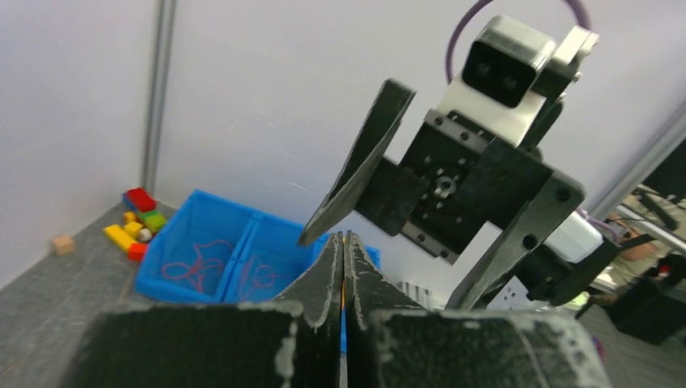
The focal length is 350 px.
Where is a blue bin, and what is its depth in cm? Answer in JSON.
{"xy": [196, 246], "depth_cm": 79.1}
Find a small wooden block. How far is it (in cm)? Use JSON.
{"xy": [63, 242], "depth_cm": 65.6}
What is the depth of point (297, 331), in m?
0.036
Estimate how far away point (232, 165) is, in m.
0.858
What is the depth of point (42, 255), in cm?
64.0
